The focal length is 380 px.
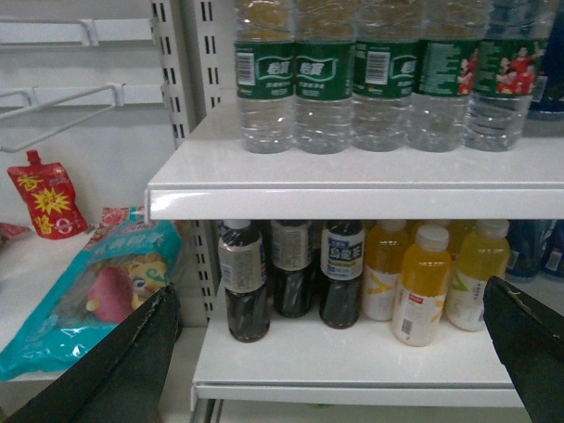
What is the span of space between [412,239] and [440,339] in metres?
0.166

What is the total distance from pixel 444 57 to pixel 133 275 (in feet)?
1.638

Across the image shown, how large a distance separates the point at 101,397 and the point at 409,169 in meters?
0.361

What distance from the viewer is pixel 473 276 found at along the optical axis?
0.515 meters

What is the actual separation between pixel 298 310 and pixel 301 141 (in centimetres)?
29.1

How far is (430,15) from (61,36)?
541 millimetres

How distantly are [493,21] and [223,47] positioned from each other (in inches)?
16.41

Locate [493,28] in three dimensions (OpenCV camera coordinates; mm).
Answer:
(211, -184, 365)

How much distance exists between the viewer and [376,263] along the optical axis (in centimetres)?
53.9

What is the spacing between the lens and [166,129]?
699 mm

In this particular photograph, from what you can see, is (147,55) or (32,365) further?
(147,55)

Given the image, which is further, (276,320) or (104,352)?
(276,320)

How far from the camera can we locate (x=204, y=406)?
30.10 inches

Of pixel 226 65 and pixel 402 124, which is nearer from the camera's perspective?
pixel 402 124

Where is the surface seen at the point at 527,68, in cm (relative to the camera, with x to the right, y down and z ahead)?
(24.7, -14.5, 36.6)

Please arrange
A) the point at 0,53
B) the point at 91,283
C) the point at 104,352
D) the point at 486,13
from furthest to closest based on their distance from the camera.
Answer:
the point at 0,53, the point at 91,283, the point at 486,13, the point at 104,352

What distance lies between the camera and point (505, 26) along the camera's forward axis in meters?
0.359

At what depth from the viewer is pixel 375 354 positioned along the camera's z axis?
0.535m

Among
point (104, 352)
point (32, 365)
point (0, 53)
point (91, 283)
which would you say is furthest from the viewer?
point (0, 53)

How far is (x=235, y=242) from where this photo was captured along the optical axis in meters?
0.490

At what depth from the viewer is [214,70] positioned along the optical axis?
2.123ft

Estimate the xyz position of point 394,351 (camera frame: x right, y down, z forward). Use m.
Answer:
(0.165, 0.206, 0.538)

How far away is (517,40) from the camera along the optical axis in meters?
0.358
